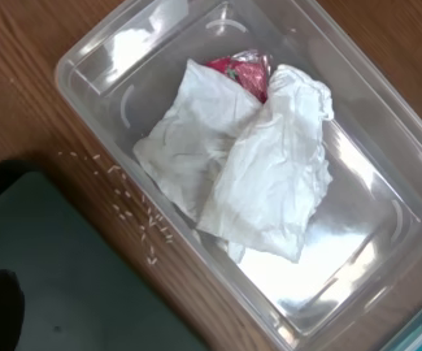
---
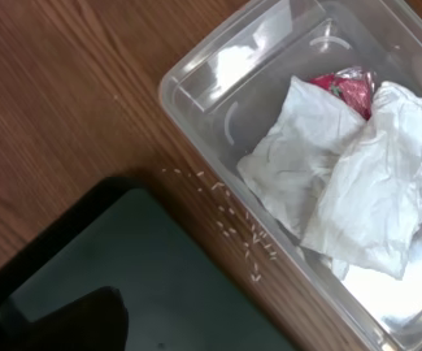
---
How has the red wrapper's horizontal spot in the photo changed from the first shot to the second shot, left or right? Right.
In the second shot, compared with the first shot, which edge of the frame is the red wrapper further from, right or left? Left.
